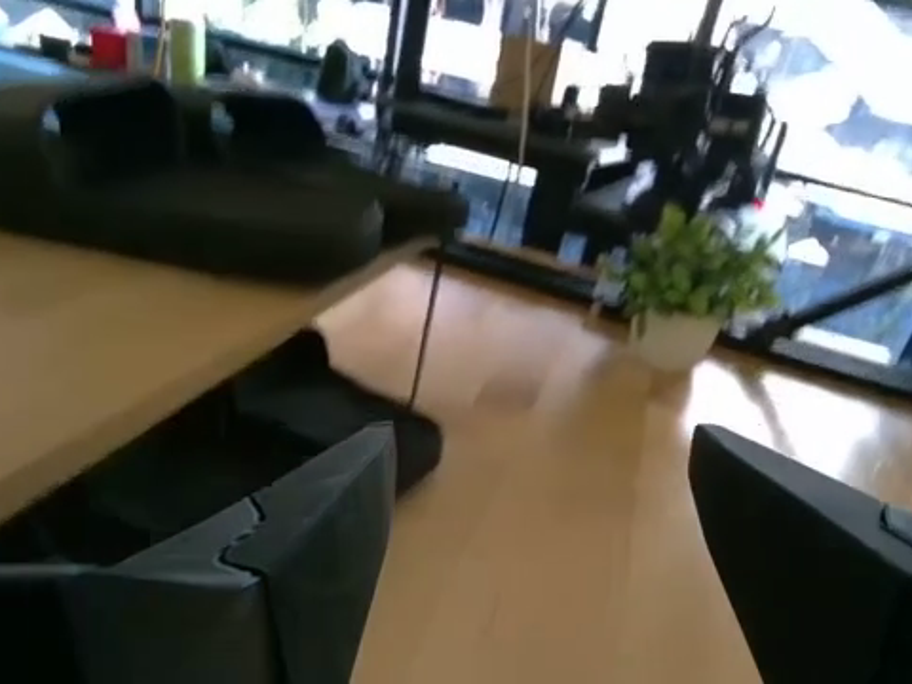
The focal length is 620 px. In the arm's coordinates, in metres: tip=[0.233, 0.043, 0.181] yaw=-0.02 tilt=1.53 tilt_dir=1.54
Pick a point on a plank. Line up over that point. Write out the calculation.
Plank: at (67, 333)
Going straight down, the gripper lands: below the image
Gap right in the image: about -0.146 m
Gap up in the image: about 0.097 m
Image right, in the arm's axes = (cos(yaw), sin(yaw)) = (cos(-0.02), sin(-0.02)) = (1.000, -0.020)
Image up, in the arm's axes = (-sin(yaw), cos(yaw)) = (0.020, 1.000)
Move = gap right * image right + gap up * image up = -0.146 * (1.000, -0.020) + 0.097 * (0.020, 1.000) = (-0.144, 0.100) m
Goal = tip + move = (0.233, 0.043) + (-0.144, 0.100) = (0.089, 0.143) m
Distance to move = sqrt((-0.144)^2 + 0.100^2) = 0.175 m
Already lined up (within 0.02 m)? 0.175 >= 0.02, so no
